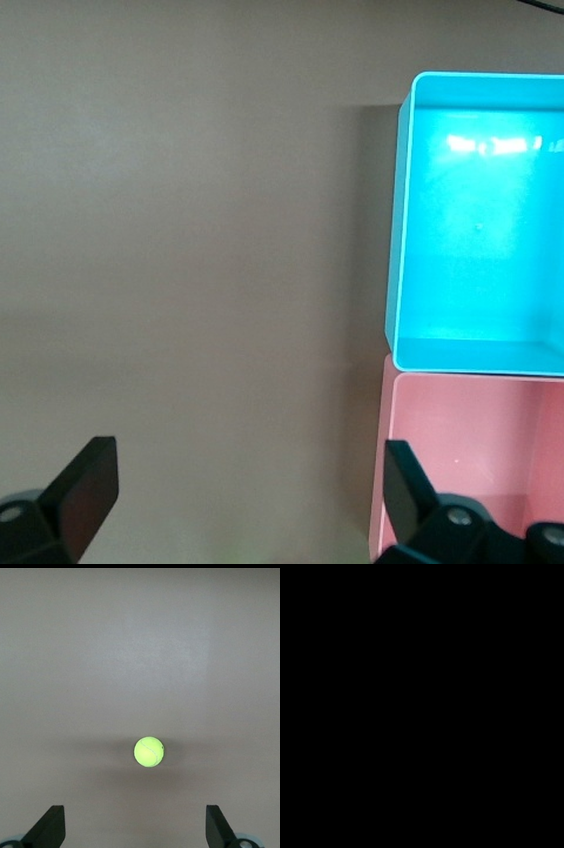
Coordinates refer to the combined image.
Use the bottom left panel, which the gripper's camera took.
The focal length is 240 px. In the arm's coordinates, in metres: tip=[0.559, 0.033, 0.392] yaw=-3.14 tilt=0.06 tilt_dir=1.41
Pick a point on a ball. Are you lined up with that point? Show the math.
Ball: at (148, 751)
Spot straight below the gripper: (148, 721)
Error right in the image ≈ 0.001 m
Error up in the image ≈ -0.048 m
Image right, in the arm's axes = (cos(yaw), sin(yaw)) = (cos(-3.14), sin(-3.14)) = (-1.000, -0.002)
Image up, in the arm's axes = (-sin(yaw), cos(yaw)) = (0.002, -1.000)
Move = error right × image right + error up × image up = 0.001 × (-1.000, -0.002) + (-0.048) × (0.002, -1.000) = (-0.001, 0.048) m
Target = tip + move = (0.559, 0.033) + (-0.001, 0.048) = (0.558, 0.081) m
Distance to move = √((-0.001)² + 0.048²) = 0.048 m
Lined up (within 0.02 m)? 0.048 ≥ 0.02, so no
